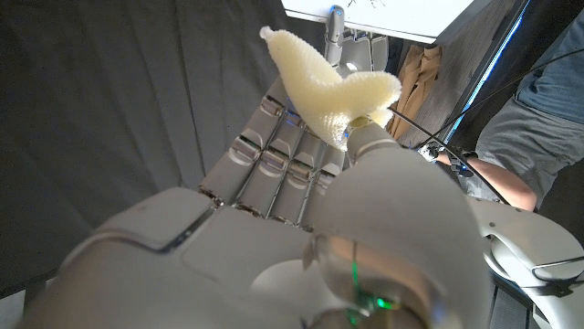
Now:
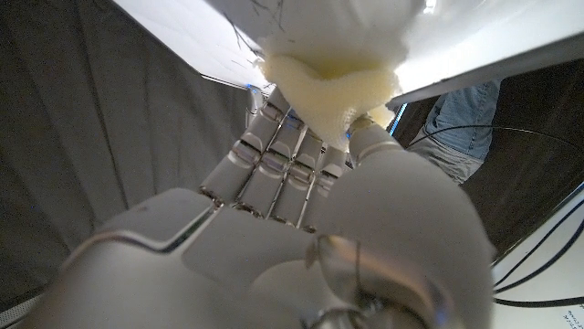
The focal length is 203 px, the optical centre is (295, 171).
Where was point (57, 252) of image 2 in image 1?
[147, 194]
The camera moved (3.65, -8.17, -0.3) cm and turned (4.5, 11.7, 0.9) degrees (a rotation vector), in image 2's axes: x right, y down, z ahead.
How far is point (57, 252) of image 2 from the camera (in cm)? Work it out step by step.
Match in image 1: (147, 194)
Lens distortion: small, but non-square pixels can throw off triangulation
Estimated depth: about 57.6 cm
